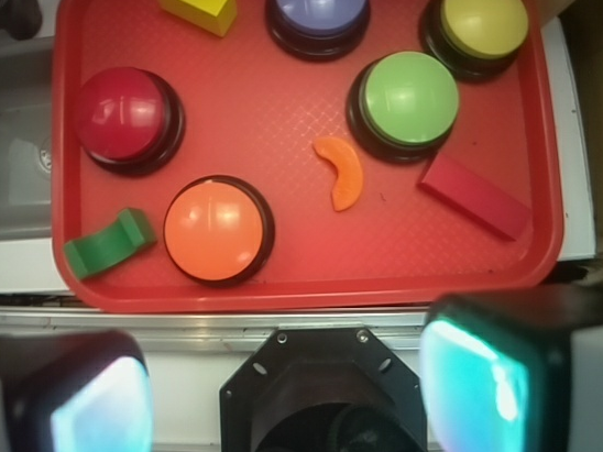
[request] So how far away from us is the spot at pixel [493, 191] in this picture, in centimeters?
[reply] Roughly 28.8 centimeters from the viewpoint.
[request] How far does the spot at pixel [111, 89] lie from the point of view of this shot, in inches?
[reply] About 10.2 inches.
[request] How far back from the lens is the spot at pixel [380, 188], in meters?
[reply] I'd say 0.299 meters.
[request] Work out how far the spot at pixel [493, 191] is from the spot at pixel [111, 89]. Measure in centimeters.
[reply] Close to 30.4 centimeters.
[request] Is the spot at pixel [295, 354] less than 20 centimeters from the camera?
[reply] No.
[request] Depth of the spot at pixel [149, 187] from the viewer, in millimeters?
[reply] Approximately 289 millimeters.
